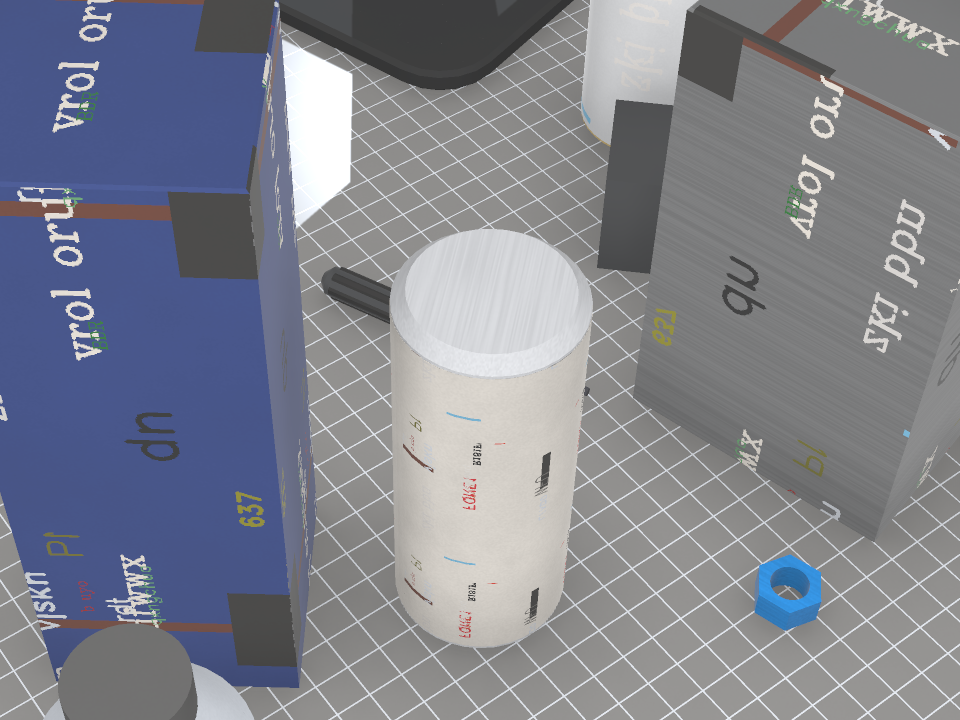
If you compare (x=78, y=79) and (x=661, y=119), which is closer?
(x=78, y=79)

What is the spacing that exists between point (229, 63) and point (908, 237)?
0.19m

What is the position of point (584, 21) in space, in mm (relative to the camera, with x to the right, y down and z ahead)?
(45, -144, 745)

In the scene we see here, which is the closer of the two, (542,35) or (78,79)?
(78,79)

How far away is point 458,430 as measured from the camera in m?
0.46

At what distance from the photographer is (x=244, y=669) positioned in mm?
518

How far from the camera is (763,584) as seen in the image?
543 mm

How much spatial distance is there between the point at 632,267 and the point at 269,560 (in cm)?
22.2

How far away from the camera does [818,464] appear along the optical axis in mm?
561

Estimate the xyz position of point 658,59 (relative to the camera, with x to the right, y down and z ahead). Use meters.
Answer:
(0.066, -0.111, 0.647)

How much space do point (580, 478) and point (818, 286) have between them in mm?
113

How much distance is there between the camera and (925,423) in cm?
53.7

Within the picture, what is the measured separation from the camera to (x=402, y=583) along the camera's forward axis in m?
0.53

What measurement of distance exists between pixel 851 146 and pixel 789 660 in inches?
6.44

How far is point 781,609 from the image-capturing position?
1.765ft

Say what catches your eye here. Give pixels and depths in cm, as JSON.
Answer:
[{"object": "can", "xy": [485, 431], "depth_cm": 45.5}]

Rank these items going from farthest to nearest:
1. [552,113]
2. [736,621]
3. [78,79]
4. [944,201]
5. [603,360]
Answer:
[552,113]
[603,360]
[736,621]
[944,201]
[78,79]

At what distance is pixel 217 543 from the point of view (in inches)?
18.53
